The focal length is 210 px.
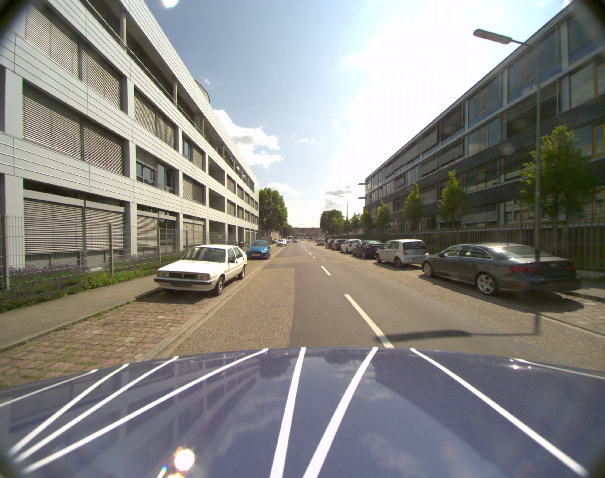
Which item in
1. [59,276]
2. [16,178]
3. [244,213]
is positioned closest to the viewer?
[59,276]

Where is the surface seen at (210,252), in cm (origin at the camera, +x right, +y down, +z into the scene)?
(-312, 39, 711)

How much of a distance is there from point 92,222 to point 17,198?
2740 millimetres

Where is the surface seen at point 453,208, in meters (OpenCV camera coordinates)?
(10.00, -2.19, 14.20)

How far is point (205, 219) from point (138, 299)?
51.9 ft

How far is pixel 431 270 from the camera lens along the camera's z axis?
8206mm

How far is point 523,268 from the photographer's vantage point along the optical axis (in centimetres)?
507

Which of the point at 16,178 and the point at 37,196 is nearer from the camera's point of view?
the point at 16,178

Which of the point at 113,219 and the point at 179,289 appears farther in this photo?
the point at 113,219

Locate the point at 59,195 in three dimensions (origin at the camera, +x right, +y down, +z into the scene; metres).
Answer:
(-10.79, -2.02, 9.38)

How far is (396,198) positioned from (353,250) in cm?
2361

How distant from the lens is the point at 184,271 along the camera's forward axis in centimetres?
596

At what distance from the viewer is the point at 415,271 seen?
10105 mm

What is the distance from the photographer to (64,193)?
8324 millimetres

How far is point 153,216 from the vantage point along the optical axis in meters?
13.2

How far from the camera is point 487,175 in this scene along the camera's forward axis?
770 inches

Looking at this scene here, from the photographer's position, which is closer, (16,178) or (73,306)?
(73,306)

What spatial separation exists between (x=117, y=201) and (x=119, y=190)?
22.4 inches

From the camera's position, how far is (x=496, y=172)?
18707mm

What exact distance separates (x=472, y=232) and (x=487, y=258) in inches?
254

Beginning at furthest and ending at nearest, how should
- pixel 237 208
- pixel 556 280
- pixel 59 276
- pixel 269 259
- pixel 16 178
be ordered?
1. pixel 237 208
2. pixel 269 259
3. pixel 16 178
4. pixel 59 276
5. pixel 556 280

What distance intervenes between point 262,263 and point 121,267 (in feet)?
26.3

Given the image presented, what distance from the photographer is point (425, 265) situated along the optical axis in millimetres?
8484
